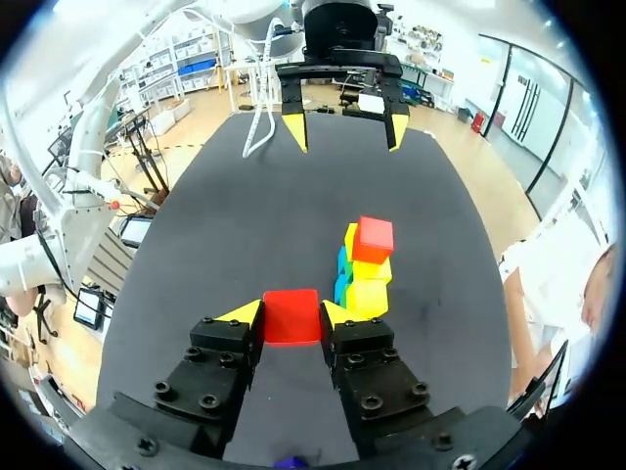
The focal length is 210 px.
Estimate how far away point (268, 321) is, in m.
0.097
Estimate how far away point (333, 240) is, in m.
0.302
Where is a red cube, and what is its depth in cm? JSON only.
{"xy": [373, 247], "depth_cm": 16.0}
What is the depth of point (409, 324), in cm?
22.2
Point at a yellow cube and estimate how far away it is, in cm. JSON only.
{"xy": [364, 271], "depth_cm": 17.6}
